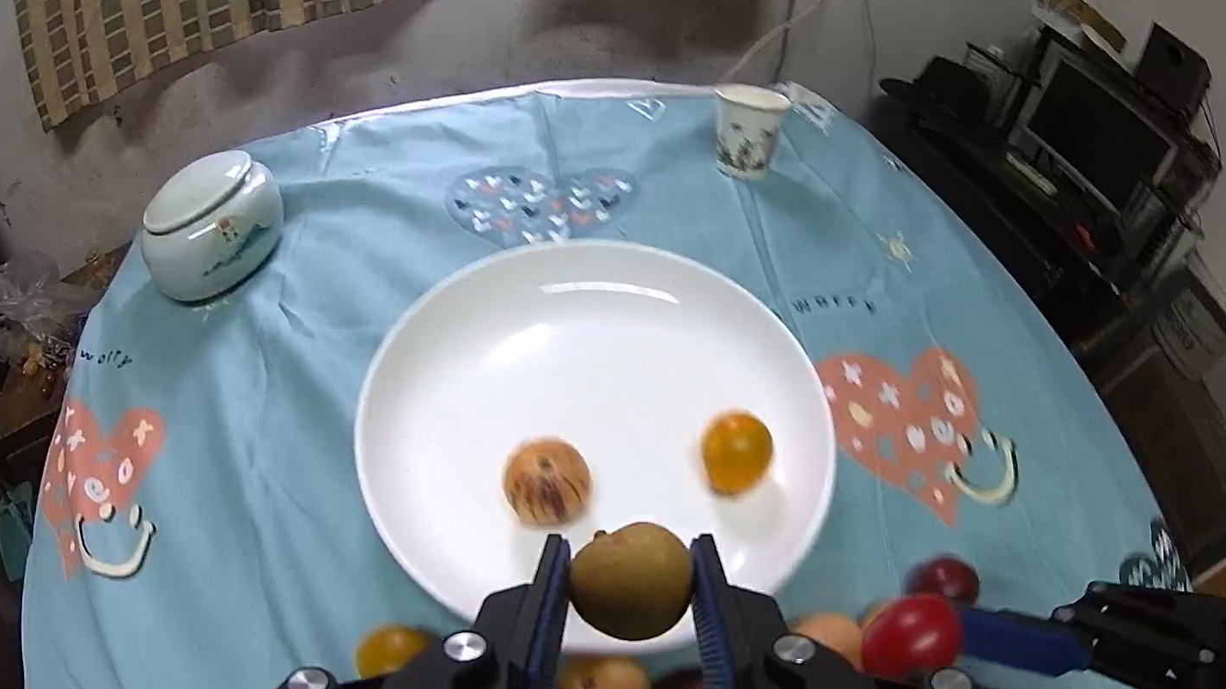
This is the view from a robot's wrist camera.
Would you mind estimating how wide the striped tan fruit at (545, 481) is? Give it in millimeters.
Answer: 41 millimeters
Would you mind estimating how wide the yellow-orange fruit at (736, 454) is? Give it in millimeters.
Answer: 38 millimeters
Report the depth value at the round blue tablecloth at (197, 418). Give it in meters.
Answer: 0.265 meters
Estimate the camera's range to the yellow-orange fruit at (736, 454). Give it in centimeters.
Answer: 25.9 centimeters
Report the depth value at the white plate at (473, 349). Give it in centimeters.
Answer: 31.0 centimeters
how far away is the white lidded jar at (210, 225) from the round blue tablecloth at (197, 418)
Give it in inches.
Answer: 5.9 inches
